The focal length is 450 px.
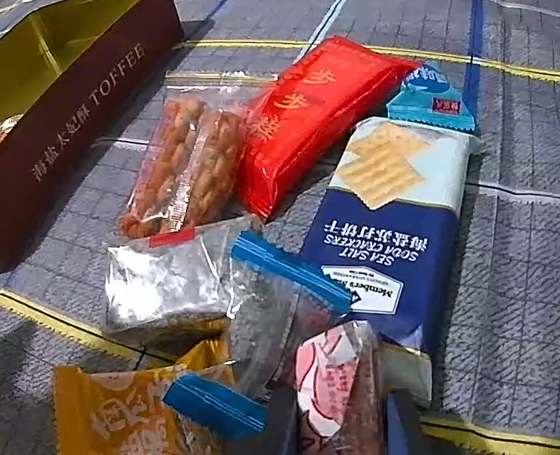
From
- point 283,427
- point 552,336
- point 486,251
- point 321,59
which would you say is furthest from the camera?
point 321,59

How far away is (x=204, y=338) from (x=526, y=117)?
193 millimetres

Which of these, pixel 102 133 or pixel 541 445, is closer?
pixel 541 445

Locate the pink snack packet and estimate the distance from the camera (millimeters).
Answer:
(342, 419), 104 millimeters

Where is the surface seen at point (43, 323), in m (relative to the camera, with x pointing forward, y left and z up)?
(0.186, 0.113, -0.041)

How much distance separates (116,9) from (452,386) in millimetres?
374

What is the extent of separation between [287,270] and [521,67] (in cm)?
20.7

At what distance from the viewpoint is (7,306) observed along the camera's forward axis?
0.646ft

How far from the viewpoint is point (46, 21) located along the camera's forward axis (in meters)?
0.361

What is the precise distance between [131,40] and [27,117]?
0.098 m

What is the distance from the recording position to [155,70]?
0.300m

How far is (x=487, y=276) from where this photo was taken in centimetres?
15.7

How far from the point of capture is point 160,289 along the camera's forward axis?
150 millimetres

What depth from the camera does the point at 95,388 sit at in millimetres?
132

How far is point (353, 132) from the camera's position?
199 mm

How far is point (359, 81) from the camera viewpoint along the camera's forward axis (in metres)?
0.204

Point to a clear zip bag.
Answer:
(277, 310)

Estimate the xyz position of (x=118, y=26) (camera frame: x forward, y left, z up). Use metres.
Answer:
(0.259, 0.108, 0.133)

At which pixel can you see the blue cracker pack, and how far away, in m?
(393, 223), 0.163 m

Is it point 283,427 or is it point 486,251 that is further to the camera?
point 486,251
